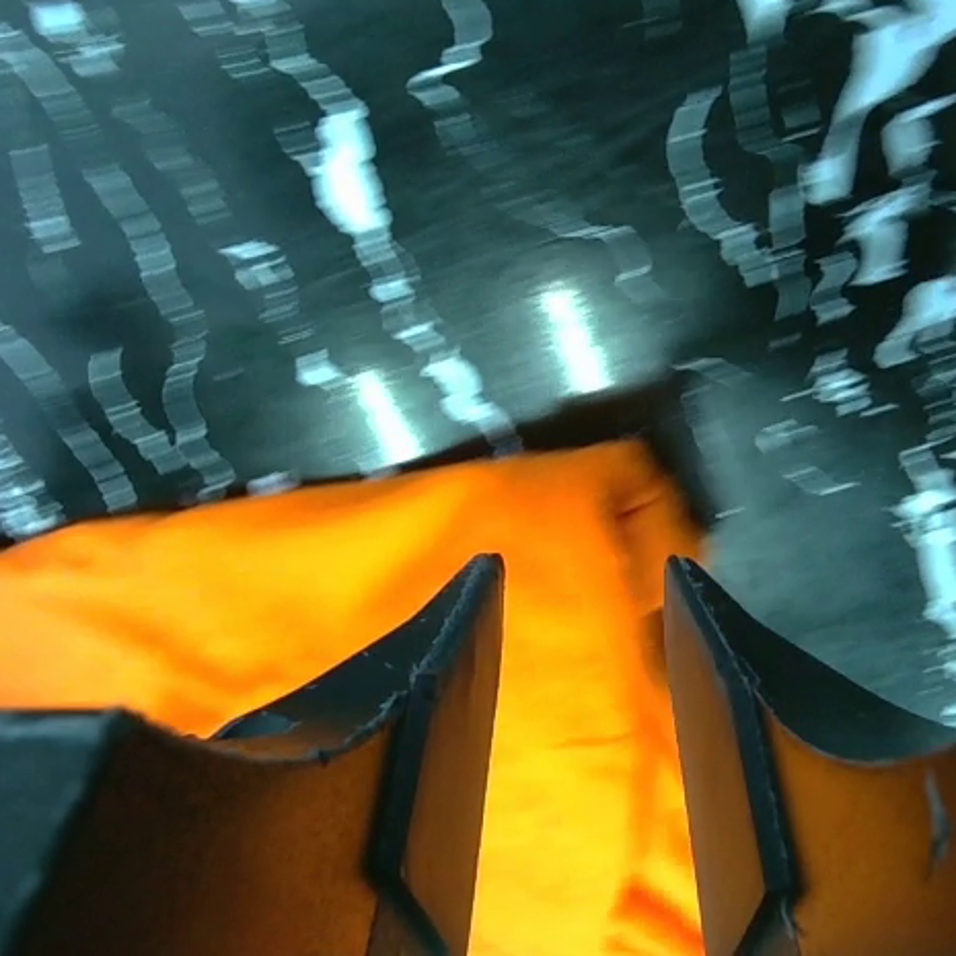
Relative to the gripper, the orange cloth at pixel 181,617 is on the left.
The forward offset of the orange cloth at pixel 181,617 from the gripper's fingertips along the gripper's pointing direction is 5.2cm.
